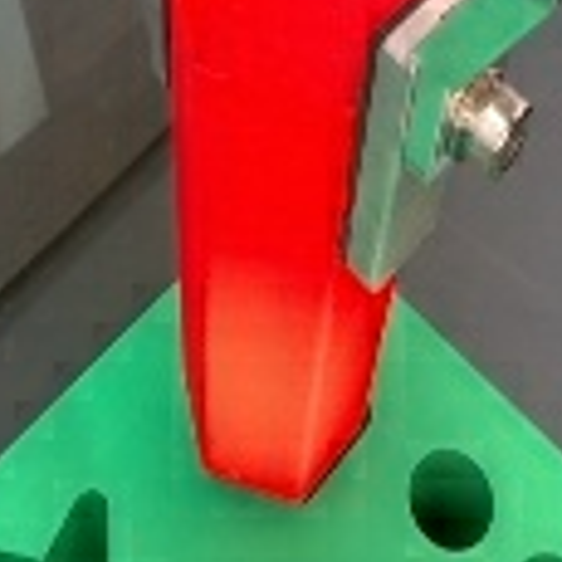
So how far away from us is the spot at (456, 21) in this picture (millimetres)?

That's 102 millimetres.

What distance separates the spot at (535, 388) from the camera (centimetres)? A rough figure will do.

Estimated at 28 centimetres.

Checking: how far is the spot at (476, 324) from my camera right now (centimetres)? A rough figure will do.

The depth is 29 centimetres.

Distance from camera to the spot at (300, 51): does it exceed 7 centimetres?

yes

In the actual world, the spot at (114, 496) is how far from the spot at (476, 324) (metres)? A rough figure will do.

0.15 metres

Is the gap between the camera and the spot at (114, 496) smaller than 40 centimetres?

yes

